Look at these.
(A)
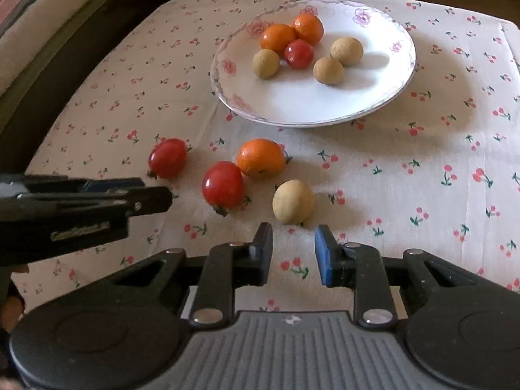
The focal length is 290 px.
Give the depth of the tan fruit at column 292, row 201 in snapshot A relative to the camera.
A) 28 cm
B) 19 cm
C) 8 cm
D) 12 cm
B
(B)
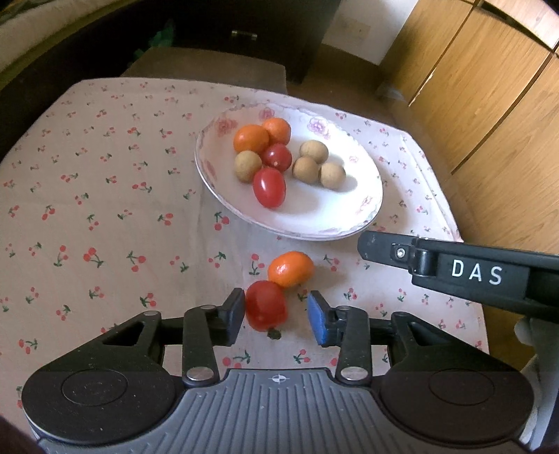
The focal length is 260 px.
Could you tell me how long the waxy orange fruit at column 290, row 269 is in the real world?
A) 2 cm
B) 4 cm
B
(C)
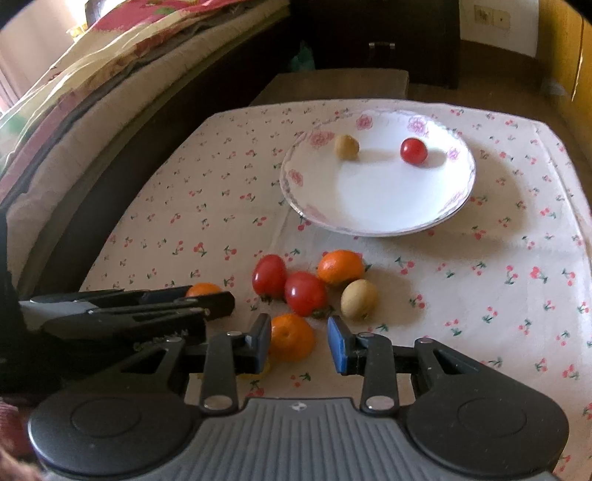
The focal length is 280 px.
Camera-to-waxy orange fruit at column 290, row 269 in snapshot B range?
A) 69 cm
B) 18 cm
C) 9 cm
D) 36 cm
B
